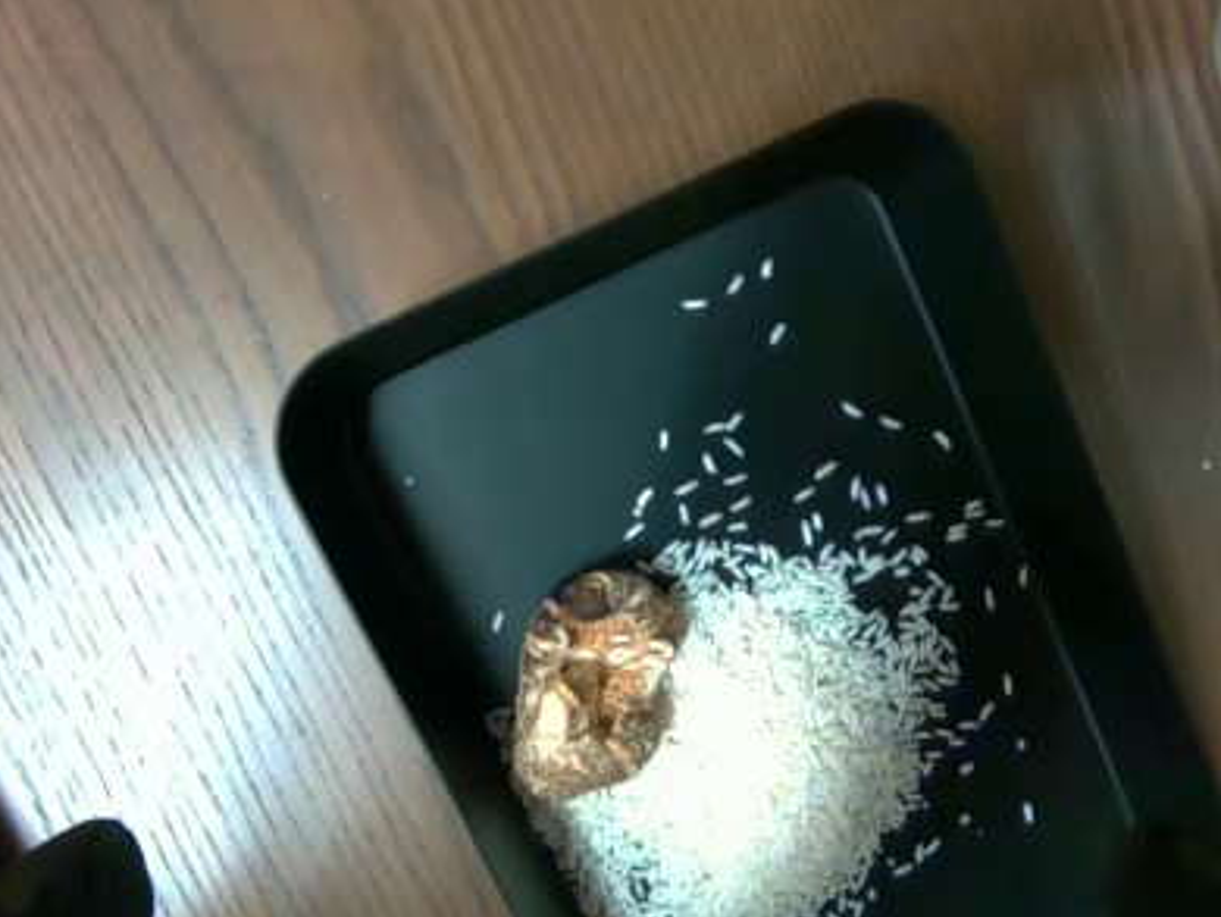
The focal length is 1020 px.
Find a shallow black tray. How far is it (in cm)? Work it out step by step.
Pixel: (474, 417)
Opposite edges: (469, 821), (1111, 523)
Apparent size = sqrt((1111 - 469)^2 + (821 - 523)^2) = 708 px
Physical size: about 19.5 cm
Distance = focal length * physical size / apparent size = 1020 * 19.5 / 708 = 28.1 cm
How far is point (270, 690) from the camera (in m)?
0.287
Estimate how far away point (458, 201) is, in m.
0.278
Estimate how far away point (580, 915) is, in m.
0.301
